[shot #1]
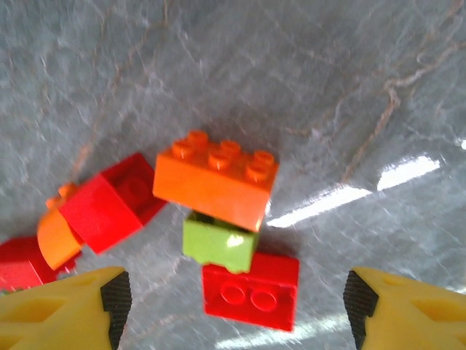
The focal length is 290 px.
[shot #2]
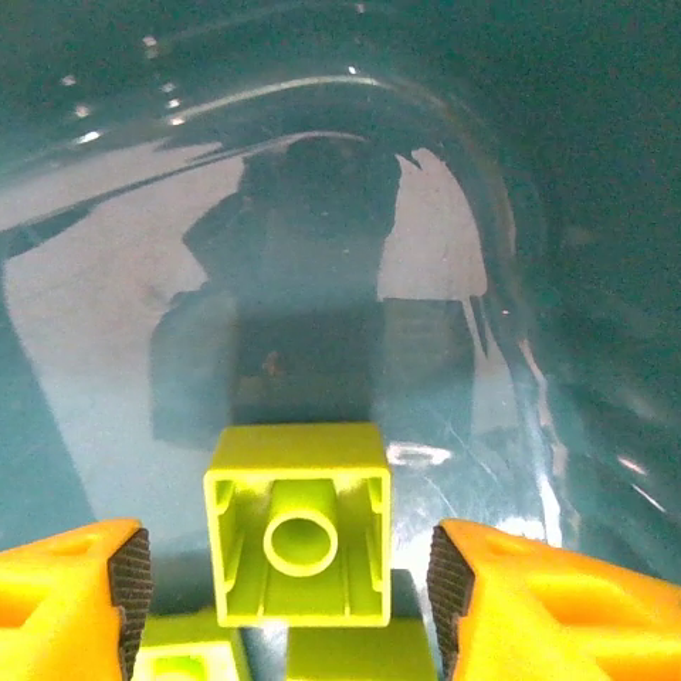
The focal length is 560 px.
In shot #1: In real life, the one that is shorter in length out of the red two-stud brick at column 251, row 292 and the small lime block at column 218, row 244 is the small lime block.
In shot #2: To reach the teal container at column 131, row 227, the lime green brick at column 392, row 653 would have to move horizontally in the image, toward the left.
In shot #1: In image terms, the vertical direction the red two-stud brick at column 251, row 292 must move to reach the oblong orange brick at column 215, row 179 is up.
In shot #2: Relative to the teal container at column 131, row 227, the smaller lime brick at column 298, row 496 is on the right in the image.
